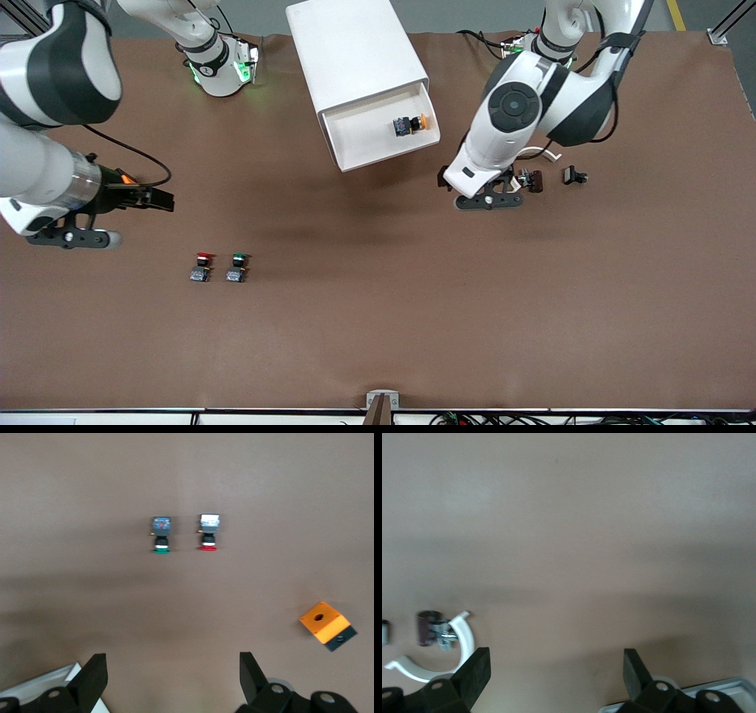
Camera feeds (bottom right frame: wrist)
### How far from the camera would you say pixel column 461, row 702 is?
8.7 centimeters

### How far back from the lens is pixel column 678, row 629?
40.6 centimeters

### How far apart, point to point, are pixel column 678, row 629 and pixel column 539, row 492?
33.8 centimeters

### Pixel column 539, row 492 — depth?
36.0 centimeters

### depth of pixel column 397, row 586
41.3 centimeters

